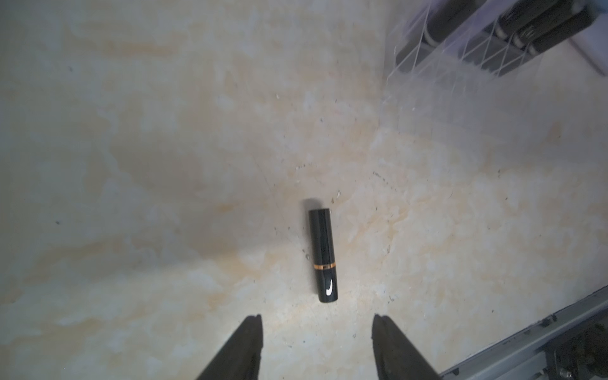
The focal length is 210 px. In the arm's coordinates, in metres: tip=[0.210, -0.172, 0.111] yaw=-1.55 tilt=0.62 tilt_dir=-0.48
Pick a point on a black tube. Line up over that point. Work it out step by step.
Black tube: at (324, 259)
Where the gripper would land: (275, 269)
Offset right in the image ≈ 0.039 m
Offset up in the image ≈ 0.010 m
Image right, in the arm's axes = (cos(yaw), sin(yaw)) = (cos(-1.55), sin(-1.55)) = (0.021, -1.000)
Image up, in the arm's axes = (-sin(yaw), cos(yaw)) = (1.000, 0.021)
Move = offset right × image right + offset up × image up = 0.039 × (0.021, -1.000) + 0.010 × (1.000, 0.021) = (0.011, -0.039) m
New position = tip + move = (0.210, -0.172) + (0.011, -0.039) = (0.221, -0.211) m
Length of the move = √(0.011² + (-0.039)²) = 0.041 m
Lined up before the move (within 0.02 m)? 0.041 ≥ 0.02, so no
